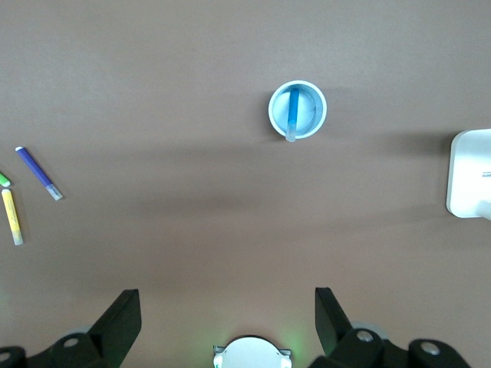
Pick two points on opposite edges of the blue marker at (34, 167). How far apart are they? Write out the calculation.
True size ≈ 13.2 cm
Edges: (18, 147), (59, 198)
Size in the image = sqrt((59 - 18)^2 + (198 - 147)^2) = 65 px
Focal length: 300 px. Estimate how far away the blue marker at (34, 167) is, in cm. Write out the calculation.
Depth = focal length * true size / size in the image = 300 * 13.2 / 65 = 60.9 cm
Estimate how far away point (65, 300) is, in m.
0.721
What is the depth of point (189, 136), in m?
0.587
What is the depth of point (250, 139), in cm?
58.0
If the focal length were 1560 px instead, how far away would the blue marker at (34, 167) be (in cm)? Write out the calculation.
Depth = focal length * true size / size in the image = 1560 * 13.2 / 65 = 316.8 cm
